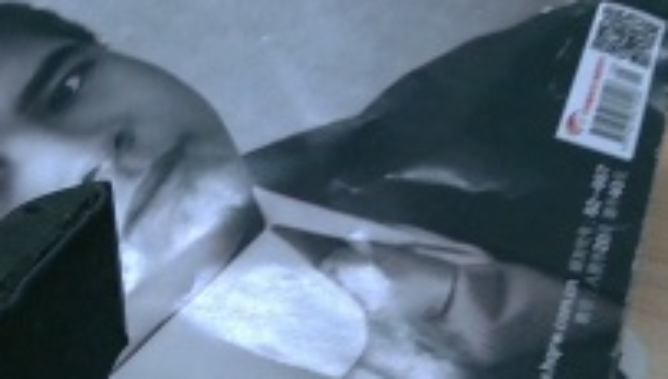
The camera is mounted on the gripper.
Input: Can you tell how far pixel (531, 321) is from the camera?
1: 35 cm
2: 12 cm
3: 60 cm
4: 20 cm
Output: 2: 12 cm
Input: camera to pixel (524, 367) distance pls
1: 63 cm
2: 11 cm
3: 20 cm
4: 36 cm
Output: 2: 11 cm
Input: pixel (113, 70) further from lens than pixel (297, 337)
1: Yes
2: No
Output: 1: Yes
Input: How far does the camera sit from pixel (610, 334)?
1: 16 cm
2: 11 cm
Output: 2: 11 cm
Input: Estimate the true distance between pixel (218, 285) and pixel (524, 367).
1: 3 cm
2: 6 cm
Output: 2: 6 cm
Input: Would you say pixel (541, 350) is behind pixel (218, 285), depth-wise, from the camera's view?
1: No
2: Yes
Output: 1: No
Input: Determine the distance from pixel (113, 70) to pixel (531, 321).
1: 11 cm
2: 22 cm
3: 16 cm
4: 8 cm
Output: 1: 11 cm
